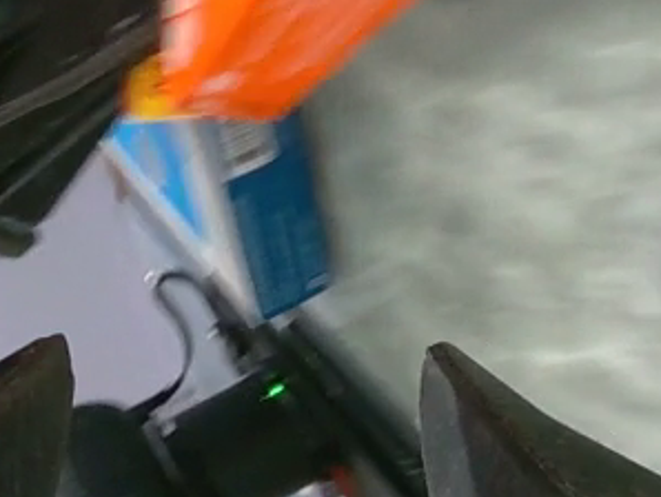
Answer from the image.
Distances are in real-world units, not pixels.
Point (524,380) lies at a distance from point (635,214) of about 0.083 metres.
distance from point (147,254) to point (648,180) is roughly 0.558 metres
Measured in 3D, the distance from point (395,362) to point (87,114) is 0.161 metres.
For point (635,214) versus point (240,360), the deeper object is point (240,360).
